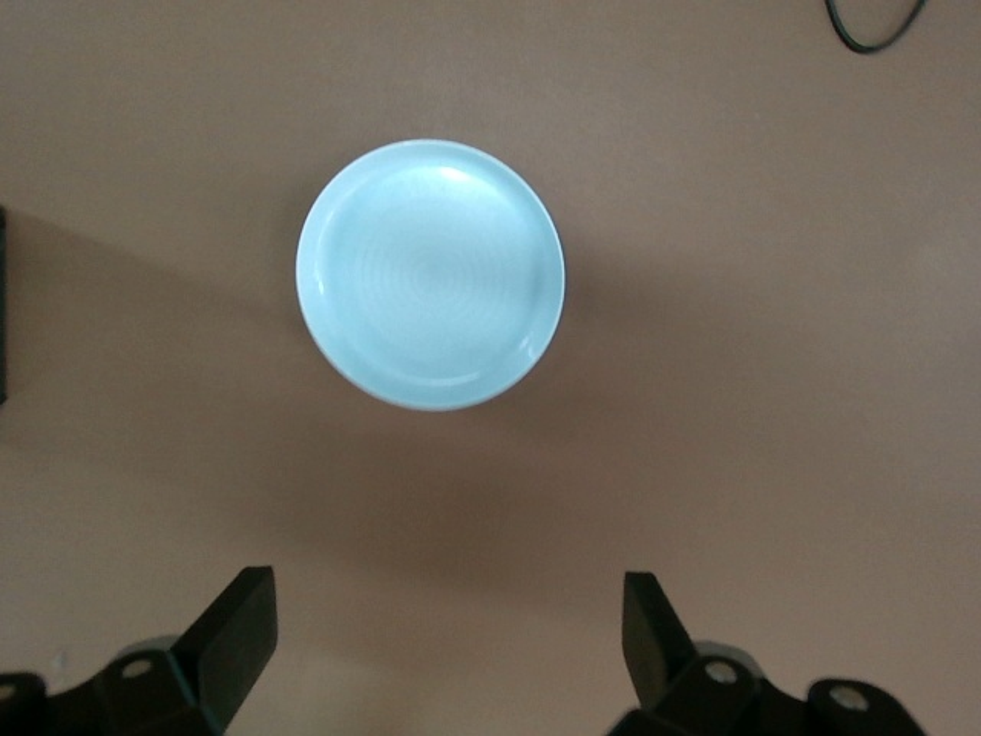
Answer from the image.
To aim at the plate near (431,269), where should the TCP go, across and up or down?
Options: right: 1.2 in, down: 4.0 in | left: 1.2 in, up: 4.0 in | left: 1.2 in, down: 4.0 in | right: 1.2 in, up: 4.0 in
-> left: 1.2 in, up: 4.0 in
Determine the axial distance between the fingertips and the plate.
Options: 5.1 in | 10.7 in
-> 10.7 in
